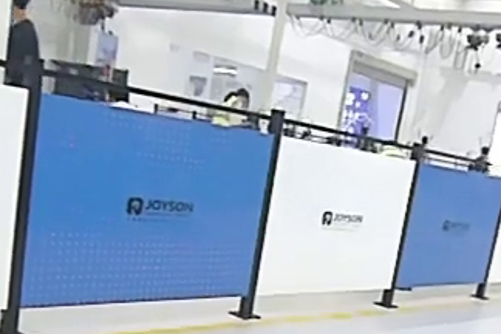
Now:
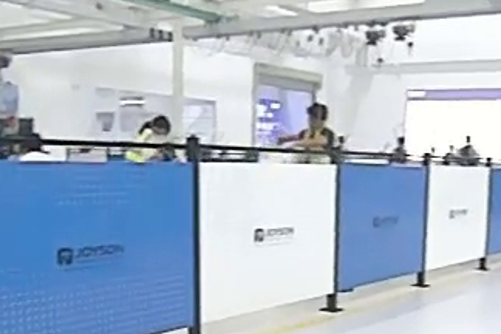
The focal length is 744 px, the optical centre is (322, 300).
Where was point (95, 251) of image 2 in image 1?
[164, 205]
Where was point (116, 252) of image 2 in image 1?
[184, 211]
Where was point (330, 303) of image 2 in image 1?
[385, 298]
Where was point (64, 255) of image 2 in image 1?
[134, 205]
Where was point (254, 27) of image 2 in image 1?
[357, 14]
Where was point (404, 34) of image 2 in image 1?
out of view
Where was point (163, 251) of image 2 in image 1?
[230, 218]
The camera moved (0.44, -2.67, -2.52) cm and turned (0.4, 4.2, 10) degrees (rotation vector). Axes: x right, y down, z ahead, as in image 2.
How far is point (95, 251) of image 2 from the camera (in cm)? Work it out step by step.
Same point in image 1: (164, 205)
Lens distortion: small
With the camera's turn undone = (164, 205) rotated by (-0.4, -4.2, -10) degrees = (92, 243)
Shift in y = 243 - 251 = -8 px, too small to triangulate
Estimated depth ≈ 350.9 cm
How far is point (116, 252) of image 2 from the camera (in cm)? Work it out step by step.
Same point in image 1: (184, 211)
Lens distortion: small
With the camera's turn undone = (184, 211) rotated by (-0.4, -4.2, -10) degrees = (114, 245)
Shift in y = 245 - 252 = -7 px, too small to triangulate
Estimated depth ≈ 361.7 cm
